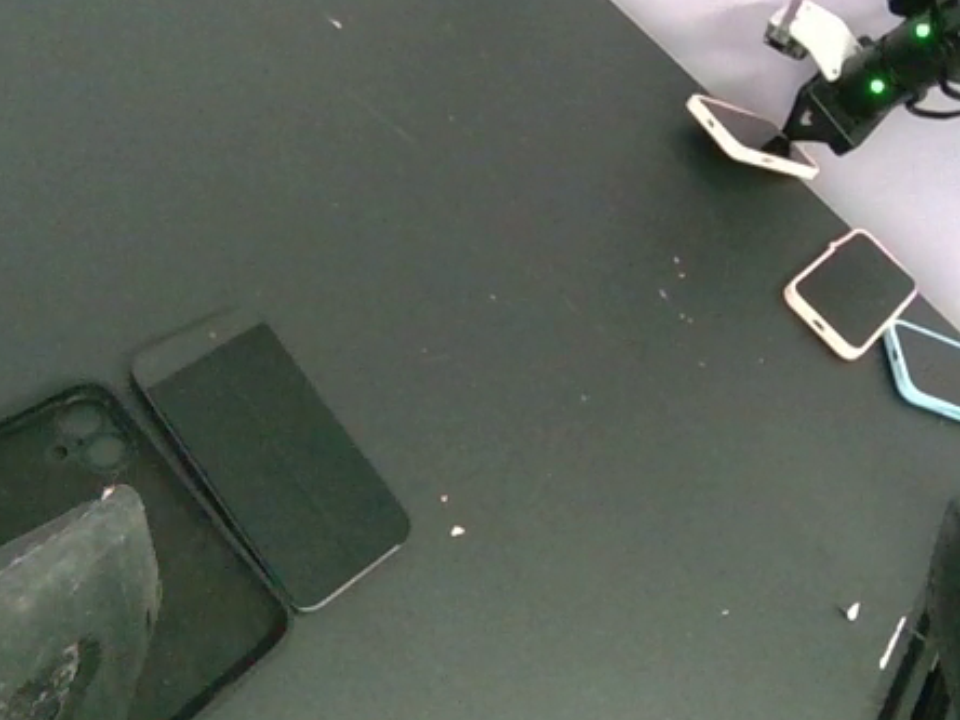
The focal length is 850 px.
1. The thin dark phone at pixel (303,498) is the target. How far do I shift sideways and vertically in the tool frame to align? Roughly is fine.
11cm to the left and 20cm down
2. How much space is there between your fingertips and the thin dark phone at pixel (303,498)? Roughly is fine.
Roughly 33cm
